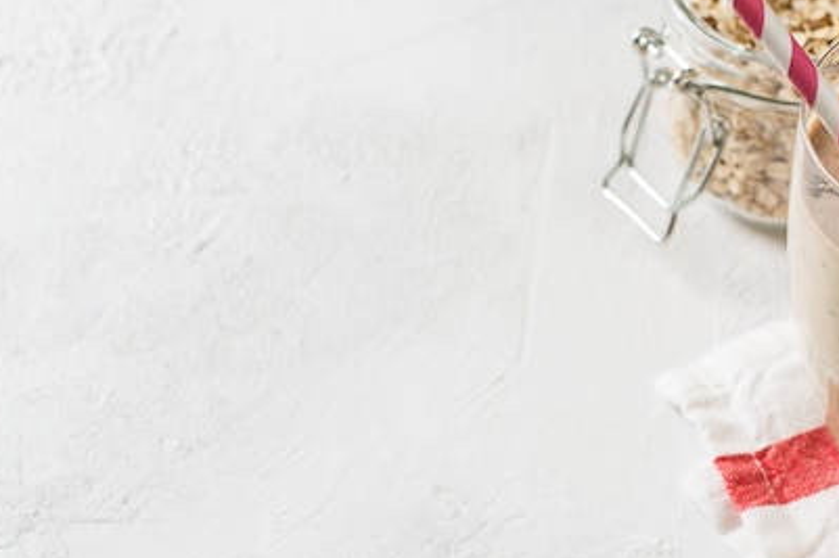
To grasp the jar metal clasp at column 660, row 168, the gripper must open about 1.2 inches.
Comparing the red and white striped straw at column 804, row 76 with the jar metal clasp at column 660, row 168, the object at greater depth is the jar metal clasp.
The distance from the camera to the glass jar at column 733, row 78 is 29.3 inches.
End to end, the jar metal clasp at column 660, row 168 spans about 2.4 inches.
